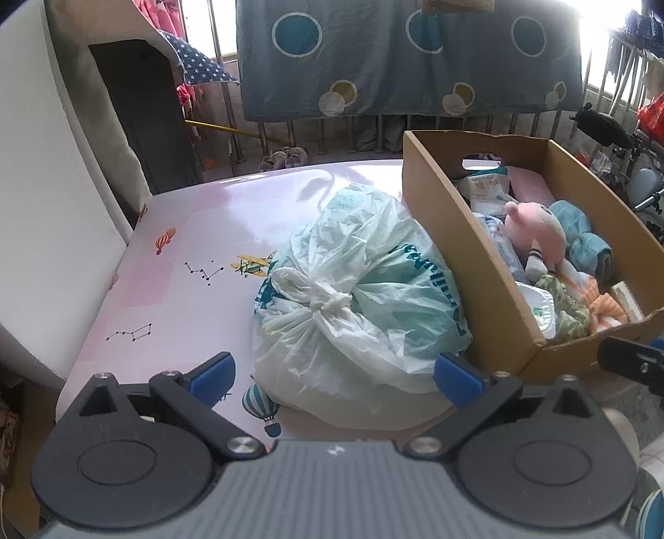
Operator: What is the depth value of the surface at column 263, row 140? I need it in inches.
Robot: The camera is 56.8 inches from the surface at column 263, row 140.
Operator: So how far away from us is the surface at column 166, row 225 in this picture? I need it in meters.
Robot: Its depth is about 0.524 meters.
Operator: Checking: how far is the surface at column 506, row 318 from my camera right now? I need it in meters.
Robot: I'd estimate 0.232 meters.
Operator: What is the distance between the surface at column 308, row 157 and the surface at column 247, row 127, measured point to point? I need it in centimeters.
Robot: That's roughly 35.8 centimeters.
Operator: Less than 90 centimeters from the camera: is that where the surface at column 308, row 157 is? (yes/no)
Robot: No.
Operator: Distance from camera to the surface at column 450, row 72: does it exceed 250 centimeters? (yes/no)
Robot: No.
